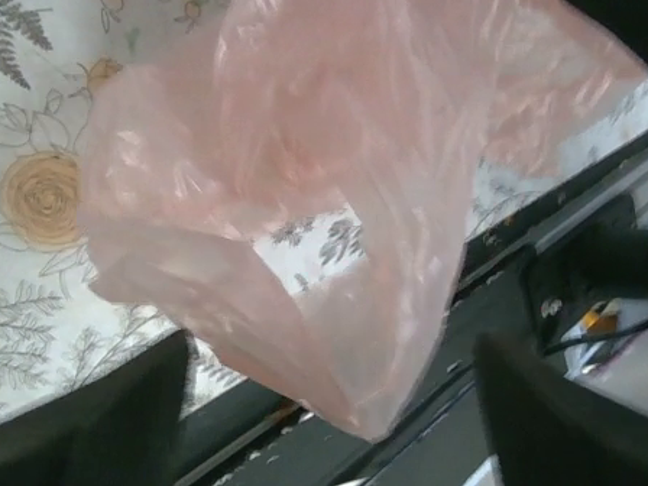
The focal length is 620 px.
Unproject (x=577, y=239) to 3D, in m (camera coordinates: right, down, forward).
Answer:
(0.214, -0.003, 0.515)

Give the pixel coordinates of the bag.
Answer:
(337,162)

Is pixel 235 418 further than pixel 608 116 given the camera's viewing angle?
No

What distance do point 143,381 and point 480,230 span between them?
365 mm

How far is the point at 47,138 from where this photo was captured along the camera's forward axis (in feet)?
0.84

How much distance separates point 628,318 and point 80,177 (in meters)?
0.50

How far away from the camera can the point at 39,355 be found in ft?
0.83

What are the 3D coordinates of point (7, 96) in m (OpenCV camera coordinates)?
(-0.123, -0.057, 0.247)

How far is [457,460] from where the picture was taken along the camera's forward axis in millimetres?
420

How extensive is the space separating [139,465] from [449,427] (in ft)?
1.10

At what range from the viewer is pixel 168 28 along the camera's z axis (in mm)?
291

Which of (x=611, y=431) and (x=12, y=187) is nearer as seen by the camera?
(x=611, y=431)

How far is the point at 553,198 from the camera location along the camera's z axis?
51.2cm

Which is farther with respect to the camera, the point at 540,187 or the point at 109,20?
the point at 540,187

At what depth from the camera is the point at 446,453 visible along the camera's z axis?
0.41 metres

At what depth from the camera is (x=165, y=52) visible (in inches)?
11.38

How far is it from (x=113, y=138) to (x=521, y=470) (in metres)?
0.21

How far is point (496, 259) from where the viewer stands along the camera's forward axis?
1.510ft
